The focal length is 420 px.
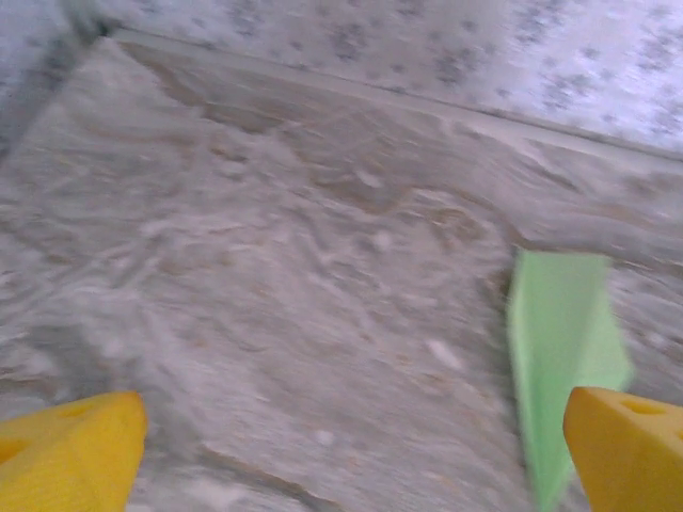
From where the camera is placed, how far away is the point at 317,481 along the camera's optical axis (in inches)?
11.59

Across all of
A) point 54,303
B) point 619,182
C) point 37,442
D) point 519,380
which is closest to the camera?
point 37,442

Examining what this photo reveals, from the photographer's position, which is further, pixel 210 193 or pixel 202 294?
pixel 210 193

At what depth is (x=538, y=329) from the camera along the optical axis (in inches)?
13.63

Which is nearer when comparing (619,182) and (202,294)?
(202,294)

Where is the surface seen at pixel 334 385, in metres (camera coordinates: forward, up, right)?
(0.324, -0.100, -0.009)

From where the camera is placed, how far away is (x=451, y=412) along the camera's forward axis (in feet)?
1.051

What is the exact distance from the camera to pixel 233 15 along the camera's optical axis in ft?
1.473

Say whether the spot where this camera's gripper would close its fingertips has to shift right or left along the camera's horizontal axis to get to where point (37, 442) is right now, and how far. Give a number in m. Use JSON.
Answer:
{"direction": "left", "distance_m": 0.052}

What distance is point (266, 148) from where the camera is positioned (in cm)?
41.9

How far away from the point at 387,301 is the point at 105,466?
288mm

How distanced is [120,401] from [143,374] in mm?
265

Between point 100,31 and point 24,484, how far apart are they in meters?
0.586

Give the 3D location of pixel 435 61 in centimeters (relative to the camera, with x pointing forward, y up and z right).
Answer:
(43.6, 20.5, 9.3)

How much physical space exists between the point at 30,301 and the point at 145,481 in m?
0.176

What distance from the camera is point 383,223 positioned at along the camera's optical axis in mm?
389

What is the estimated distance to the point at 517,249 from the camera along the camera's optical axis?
38.6 centimetres

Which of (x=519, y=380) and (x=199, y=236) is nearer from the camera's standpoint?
(x=519, y=380)

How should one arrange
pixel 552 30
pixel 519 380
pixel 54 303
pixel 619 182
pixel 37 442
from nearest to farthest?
pixel 37 442
pixel 519 380
pixel 54 303
pixel 552 30
pixel 619 182

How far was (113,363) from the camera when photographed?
12.65 inches

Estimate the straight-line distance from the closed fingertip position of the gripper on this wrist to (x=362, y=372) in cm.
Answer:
24.3

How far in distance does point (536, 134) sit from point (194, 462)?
445mm

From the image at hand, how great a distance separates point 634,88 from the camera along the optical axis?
406 mm

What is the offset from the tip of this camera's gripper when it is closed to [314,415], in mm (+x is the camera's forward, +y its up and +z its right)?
(220, -84, -26)

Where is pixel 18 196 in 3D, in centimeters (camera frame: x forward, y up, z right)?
(37.9, 5.5, -30.0)

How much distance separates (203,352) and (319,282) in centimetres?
10.9

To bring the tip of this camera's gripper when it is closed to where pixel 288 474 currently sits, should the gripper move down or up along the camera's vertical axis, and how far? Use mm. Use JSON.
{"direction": "down", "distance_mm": 119}
